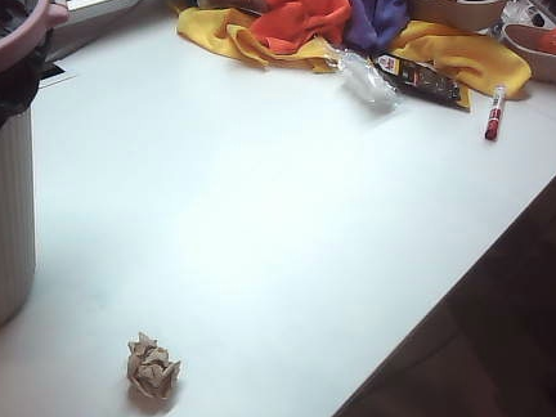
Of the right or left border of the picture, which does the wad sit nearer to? left
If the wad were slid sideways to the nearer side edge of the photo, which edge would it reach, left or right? left
